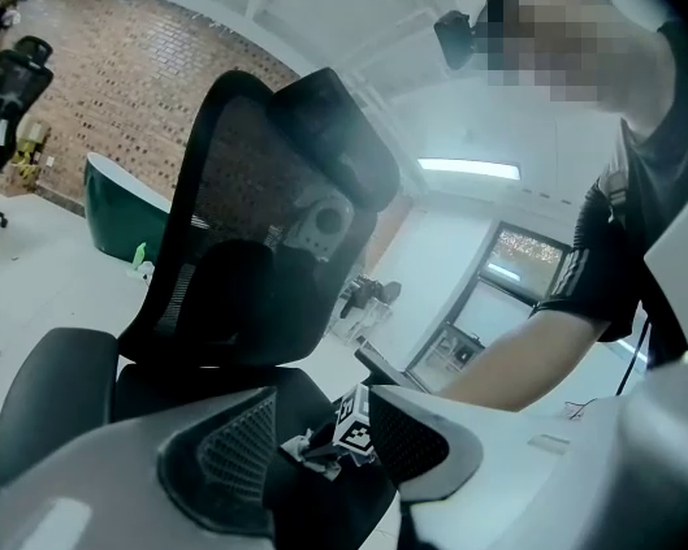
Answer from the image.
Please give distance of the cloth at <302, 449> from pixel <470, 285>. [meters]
2.83 m

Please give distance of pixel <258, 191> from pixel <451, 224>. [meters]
2.96 m

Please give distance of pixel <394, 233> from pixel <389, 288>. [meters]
1.02 m

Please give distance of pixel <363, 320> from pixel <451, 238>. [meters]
1.68 m

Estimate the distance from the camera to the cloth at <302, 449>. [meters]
0.29 m

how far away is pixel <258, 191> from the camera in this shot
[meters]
0.33 m

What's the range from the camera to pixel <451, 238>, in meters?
2.60 m

